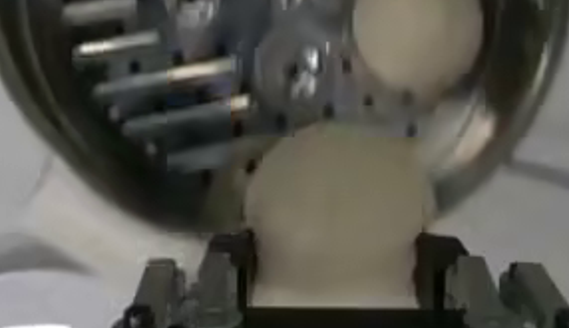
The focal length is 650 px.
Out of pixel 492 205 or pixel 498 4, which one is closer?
pixel 498 4

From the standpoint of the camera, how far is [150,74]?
14.33 inches

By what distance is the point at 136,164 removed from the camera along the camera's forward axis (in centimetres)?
36.0

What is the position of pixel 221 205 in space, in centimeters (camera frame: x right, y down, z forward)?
(-3.4, 2.2, 36.1)

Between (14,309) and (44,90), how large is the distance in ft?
0.718

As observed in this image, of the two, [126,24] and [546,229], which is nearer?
[126,24]

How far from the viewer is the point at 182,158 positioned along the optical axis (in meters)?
0.369

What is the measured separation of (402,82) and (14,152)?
11.96 inches

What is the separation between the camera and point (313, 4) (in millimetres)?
375

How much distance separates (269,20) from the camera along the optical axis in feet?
1.221

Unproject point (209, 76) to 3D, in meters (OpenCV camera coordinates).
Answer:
(-0.042, -0.050, 0.369)

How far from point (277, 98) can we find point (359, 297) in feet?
0.577

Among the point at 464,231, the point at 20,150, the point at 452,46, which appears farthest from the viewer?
the point at 464,231

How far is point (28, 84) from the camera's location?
0.303m

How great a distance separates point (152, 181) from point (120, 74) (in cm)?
6.3

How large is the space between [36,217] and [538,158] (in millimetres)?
414

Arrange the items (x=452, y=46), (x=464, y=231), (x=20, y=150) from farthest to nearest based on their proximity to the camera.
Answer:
(x=464, y=231), (x=20, y=150), (x=452, y=46)

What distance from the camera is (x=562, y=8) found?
320 mm

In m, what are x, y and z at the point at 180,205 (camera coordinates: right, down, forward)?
(-0.053, 0.020, 0.339)

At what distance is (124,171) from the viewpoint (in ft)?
1.117

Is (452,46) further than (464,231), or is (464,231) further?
(464,231)

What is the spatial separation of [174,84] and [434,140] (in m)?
0.153

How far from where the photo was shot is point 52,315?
48.9 centimetres
